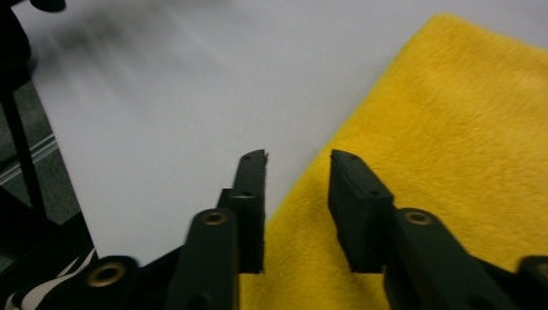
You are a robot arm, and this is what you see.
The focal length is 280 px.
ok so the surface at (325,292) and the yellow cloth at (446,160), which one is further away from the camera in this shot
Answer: The yellow cloth at (446,160).
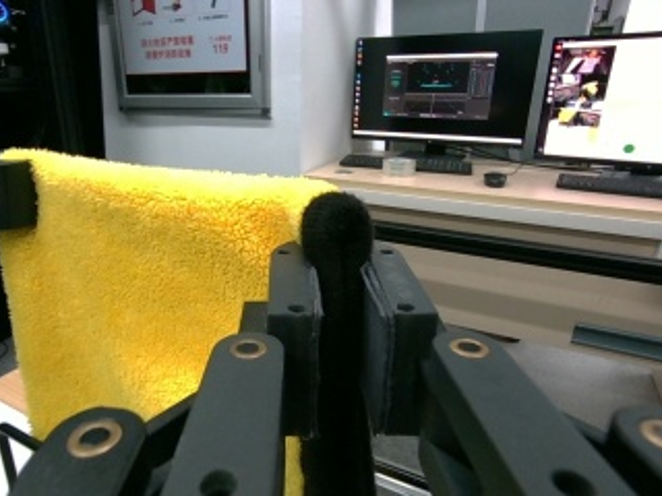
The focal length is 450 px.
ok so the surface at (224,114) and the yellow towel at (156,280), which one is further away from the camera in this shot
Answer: The surface at (224,114).
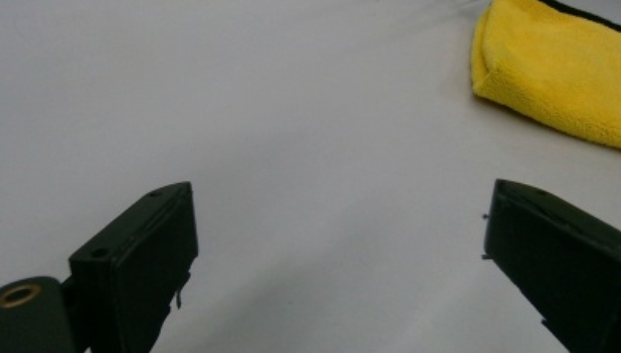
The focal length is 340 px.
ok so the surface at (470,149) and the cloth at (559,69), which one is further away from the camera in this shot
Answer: The cloth at (559,69).
